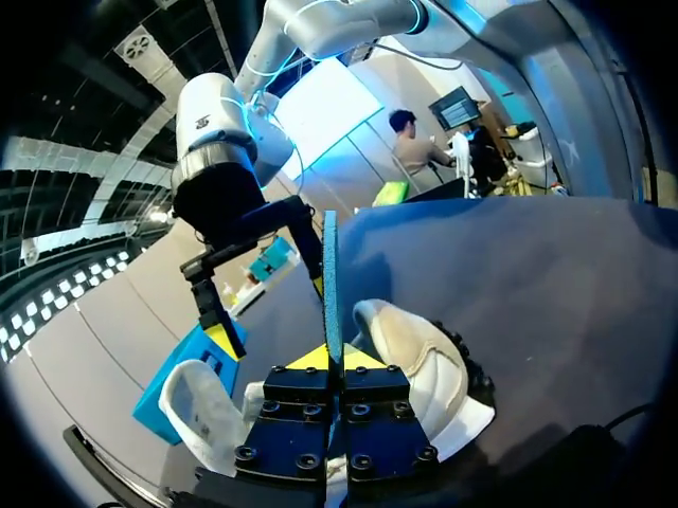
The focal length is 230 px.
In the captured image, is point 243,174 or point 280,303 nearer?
point 243,174

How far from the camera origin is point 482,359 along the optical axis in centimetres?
14.7

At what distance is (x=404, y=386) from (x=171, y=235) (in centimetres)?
293.9

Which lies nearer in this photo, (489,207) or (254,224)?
(254,224)

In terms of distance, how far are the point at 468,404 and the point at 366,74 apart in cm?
267.0

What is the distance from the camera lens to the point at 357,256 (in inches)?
21.77

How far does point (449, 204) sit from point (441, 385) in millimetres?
417

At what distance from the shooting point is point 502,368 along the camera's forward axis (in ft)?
0.410

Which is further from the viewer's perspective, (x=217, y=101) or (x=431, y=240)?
(x=431, y=240)

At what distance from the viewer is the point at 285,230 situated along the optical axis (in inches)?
89.42

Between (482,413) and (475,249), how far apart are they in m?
0.221

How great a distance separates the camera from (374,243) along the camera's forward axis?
0.546m

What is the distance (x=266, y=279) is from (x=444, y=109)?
2.444 meters

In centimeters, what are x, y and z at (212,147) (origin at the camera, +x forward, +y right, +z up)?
(12.8, -9.0, 8.0)

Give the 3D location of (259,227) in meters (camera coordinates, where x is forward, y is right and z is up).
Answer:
(0.187, -0.069, 0.028)

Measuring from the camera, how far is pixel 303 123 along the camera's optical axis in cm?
162.3

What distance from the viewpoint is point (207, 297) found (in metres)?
0.171

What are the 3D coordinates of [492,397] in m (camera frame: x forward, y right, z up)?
(0.113, 0.115, -0.103)

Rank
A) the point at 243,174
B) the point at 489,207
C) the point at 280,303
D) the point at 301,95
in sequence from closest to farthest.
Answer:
the point at 243,174 → the point at 489,207 → the point at 280,303 → the point at 301,95

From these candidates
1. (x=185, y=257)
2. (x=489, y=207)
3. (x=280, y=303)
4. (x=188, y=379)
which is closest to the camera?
(x=188, y=379)

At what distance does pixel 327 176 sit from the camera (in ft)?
6.600

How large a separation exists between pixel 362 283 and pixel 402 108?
91.98 inches

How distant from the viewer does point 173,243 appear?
2.169 meters
